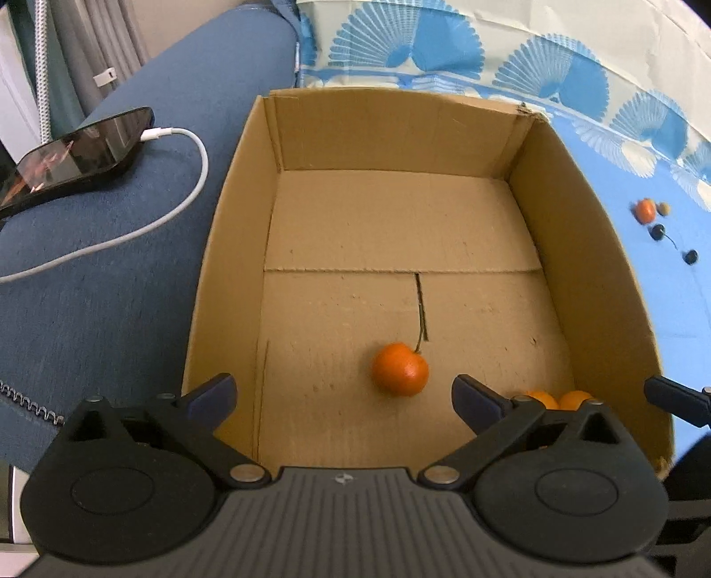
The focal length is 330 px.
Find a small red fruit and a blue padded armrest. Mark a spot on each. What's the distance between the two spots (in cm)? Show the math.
Small red fruit: at (401, 370), depth ~ 22.5 cm
Blue padded armrest: at (102, 323), depth ~ 15.0 cm
Gap across the image ~ 18.0 cm
Depth gap = 22.5 - 15.0 = 7.5 cm
Distance = sqrt(gap across the image**2 + depth gap**2) = sqrt(18.0**2 + 7.5**2) = 19.5 cm
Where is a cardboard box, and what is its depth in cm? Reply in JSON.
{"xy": [351, 193], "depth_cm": 33.0}
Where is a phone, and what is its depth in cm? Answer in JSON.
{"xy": [92, 155], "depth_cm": 16.3}
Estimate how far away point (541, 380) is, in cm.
24.0
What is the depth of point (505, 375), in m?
0.24
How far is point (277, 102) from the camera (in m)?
0.27
